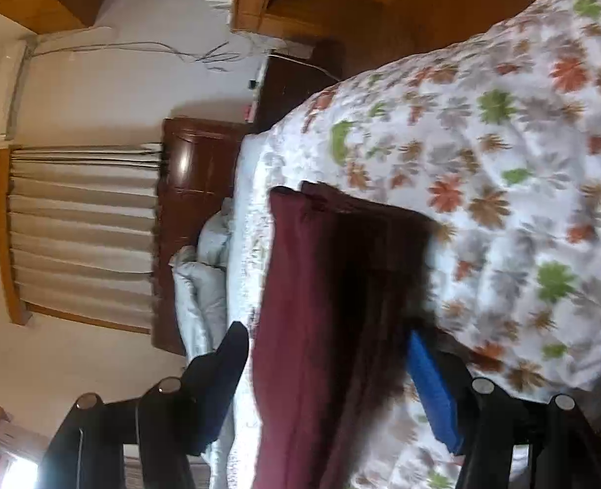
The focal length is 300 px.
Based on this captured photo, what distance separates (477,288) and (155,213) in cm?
221.7

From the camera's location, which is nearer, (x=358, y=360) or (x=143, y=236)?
(x=358, y=360)

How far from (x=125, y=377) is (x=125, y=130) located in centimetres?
215.3

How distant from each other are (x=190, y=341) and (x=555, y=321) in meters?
1.743

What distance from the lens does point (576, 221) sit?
0.064 metres

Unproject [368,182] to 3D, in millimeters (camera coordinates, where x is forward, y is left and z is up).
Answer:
(165, -38, 35)

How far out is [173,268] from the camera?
187.4cm

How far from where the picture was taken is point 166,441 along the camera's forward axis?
0.054m

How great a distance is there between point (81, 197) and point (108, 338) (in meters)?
1.217

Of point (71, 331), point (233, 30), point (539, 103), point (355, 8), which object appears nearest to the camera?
point (539, 103)

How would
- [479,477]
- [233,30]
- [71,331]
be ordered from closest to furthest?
[479,477]
[233,30]
[71,331]

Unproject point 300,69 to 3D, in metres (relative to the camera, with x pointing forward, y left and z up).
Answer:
(1.670, 0.023, 1.097)

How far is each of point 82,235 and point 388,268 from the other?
2.446 metres

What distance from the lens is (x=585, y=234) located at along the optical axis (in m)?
0.062

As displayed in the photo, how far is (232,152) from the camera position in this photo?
1921 millimetres

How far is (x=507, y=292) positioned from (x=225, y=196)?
2.035 m

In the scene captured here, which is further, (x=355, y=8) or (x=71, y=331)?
(x=71, y=331)

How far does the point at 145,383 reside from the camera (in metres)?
2.395

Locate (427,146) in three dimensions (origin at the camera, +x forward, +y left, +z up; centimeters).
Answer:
(12.2, -5.6, 4.4)

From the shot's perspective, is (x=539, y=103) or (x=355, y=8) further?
(x=355, y=8)

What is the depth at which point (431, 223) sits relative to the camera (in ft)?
0.398

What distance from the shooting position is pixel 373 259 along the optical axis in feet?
0.426

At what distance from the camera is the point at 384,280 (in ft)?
0.418
